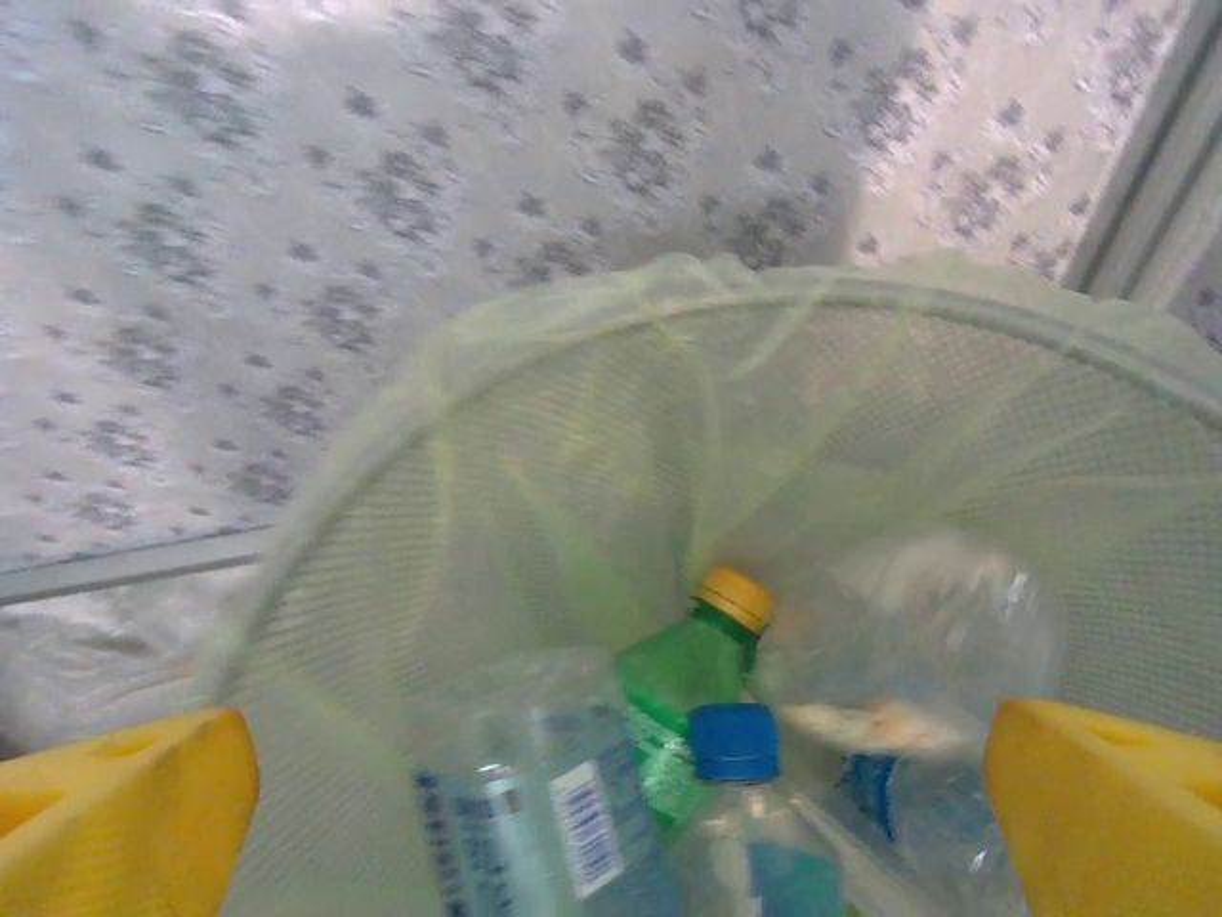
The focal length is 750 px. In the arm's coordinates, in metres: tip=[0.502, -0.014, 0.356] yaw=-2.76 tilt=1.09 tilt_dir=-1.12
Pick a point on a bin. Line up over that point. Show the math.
Bin: pixel (440, 535)
Going straight down, the gripper lands at: (700, 905)
Offset right in the image ≈ -0.062 m
Offset up in the image ≈ 0.083 m
Image right, in the arm's axes = (cos(yaw), sin(yaw)) = (cos(-2.76), sin(-2.76)) = (-0.928, -0.372)
Image up, in the arm's axes = (-sin(yaw), cos(yaw)) = (0.372, -0.928)
Move = offset right × image right + offset up × image up = -0.062 × (-0.928, -0.372) + 0.083 × (0.372, -0.928) = (0.088, -0.054) m
Goal = tip + move = (0.502, -0.014) + (0.088, -0.054) = (0.590, -0.068) m
Length of the move = √(0.088² + (-0.054)²) = 0.103 m
Already lined up (within 0.02 m)? 0.103 ≥ 0.02, so no
